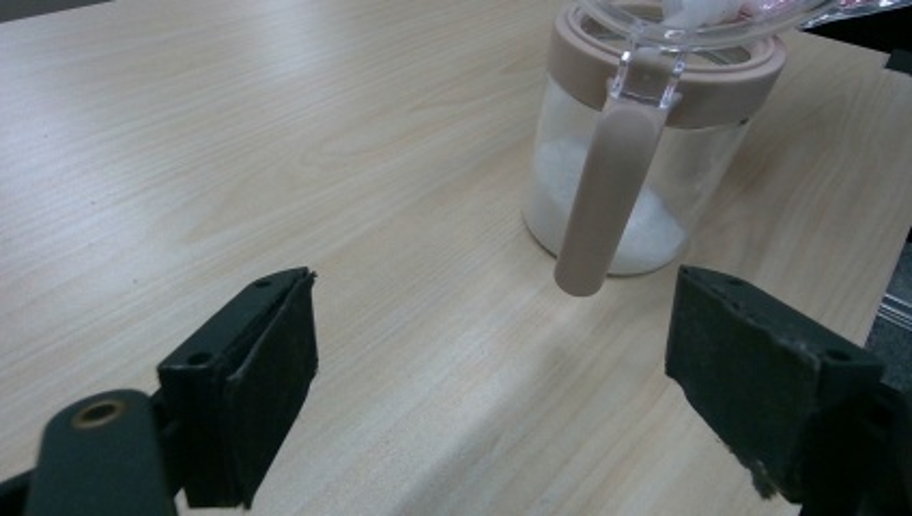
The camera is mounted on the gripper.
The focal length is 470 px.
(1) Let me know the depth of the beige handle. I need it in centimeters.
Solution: Around 13.0 centimetres.
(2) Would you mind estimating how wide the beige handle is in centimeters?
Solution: Around 1.6 centimetres.
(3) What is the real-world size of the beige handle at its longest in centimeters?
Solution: Around 6.7 centimetres.
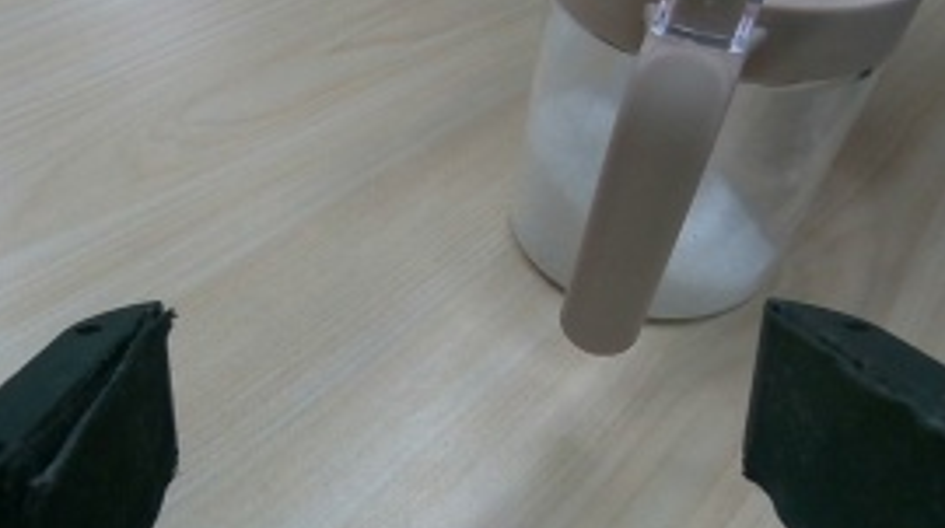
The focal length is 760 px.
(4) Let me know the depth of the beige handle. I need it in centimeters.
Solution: Around 13.2 centimetres.
